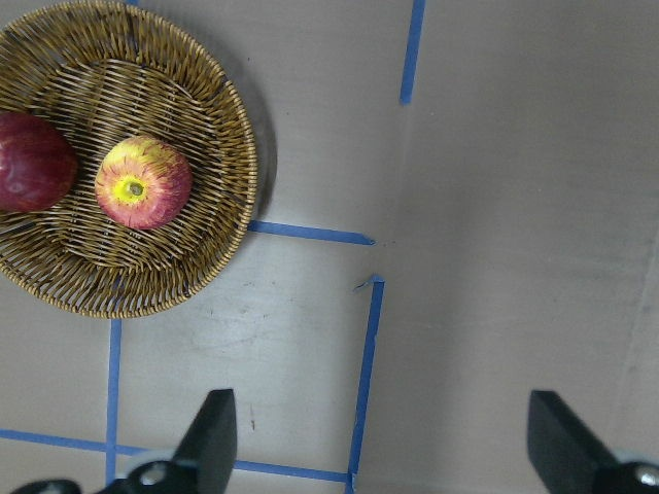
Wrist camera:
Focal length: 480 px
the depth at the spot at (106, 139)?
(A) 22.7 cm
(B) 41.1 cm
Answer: (B) 41.1 cm
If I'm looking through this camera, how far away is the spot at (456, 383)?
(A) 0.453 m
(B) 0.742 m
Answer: (A) 0.453 m
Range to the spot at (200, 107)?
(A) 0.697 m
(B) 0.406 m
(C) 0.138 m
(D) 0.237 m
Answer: (B) 0.406 m
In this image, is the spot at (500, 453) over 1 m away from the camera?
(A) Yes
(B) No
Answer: (B) No
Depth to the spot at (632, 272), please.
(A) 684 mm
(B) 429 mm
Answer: (B) 429 mm
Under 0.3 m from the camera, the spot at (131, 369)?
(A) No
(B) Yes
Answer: (A) No
